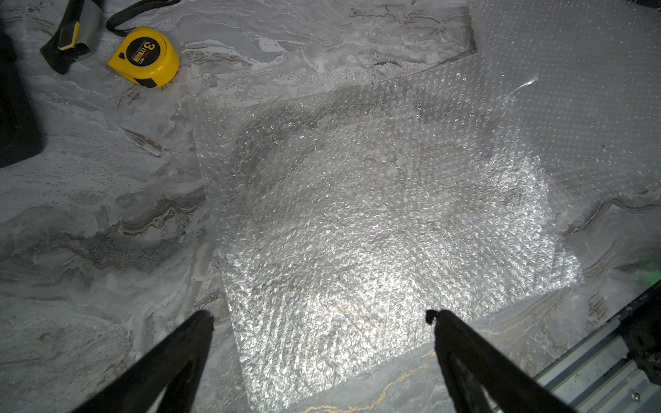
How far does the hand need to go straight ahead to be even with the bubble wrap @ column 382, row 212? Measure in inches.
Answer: Approx. 7.2 in.
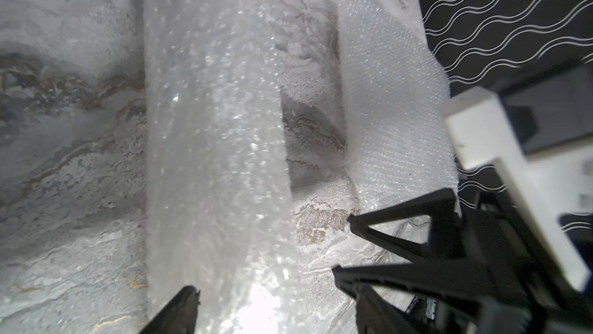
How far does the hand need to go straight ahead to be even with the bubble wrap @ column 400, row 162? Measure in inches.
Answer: Approx. 11.2 in.
